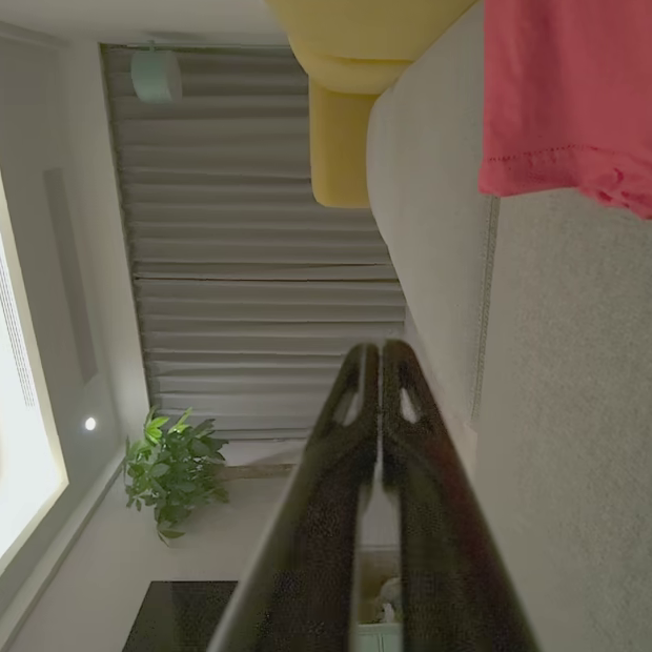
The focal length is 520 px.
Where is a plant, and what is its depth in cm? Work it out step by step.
Pixel: (170, 466)
Opposite edges: (124, 479), (220, 470)
Span in pixels = sqrt((220 - 124)^2 + (479 - 470)^2) = 96 px
Actual span: about 61.1 cm
Depth = focal length * actual span / span in pixels = 520 * 61.1 / 96 = 331.0 cm
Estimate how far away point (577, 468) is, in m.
0.24
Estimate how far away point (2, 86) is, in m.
2.74
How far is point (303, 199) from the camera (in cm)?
369.3
